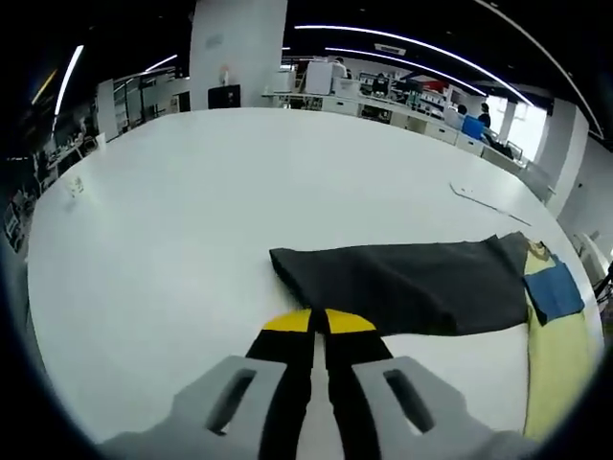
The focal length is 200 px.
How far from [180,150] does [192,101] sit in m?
2.594

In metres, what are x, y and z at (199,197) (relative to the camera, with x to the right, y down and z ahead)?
(-0.164, -0.039, 0.251)

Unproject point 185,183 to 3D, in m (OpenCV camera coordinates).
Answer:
(-0.215, -0.069, 0.278)

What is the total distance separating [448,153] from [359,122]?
1.300 feet

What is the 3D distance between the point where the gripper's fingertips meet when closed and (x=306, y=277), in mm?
40

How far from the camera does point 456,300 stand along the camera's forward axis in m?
0.154

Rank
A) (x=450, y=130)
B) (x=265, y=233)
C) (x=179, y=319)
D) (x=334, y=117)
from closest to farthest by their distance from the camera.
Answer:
(x=179, y=319) → (x=265, y=233) → (x=334, y=117) → (x=450, y=130)

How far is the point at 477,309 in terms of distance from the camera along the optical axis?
0.468ft

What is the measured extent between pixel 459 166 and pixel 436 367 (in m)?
0.634

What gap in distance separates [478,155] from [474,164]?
180.4 cm

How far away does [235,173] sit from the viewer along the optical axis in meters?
0.309

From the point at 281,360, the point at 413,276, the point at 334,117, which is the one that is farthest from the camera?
the point at 334,117

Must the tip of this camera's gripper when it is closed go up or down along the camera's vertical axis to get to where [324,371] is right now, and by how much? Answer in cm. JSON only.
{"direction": "down", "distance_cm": 5.1}

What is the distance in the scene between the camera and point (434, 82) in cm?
407.3

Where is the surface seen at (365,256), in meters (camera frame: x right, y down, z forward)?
(0.047, 0.029, 0.188)

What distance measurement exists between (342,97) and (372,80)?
4100 mm

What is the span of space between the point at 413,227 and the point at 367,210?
67 millimetres

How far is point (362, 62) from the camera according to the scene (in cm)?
451.8

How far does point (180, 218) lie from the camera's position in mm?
215

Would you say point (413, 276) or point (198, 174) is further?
point (198, 174)

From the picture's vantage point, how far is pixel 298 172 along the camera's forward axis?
32.7 cm

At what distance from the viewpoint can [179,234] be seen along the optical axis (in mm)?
194

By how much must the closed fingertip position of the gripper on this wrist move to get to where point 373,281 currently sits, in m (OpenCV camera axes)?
(0.053, -0.002, 0.044)

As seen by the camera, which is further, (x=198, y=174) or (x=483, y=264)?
(x=198, y=174)

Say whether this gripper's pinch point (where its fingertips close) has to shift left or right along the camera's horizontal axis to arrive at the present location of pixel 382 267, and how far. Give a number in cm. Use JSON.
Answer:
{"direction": "right", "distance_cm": 6.4}

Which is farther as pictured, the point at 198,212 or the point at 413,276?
the point at 198,212

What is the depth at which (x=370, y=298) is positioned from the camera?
0.516 ft
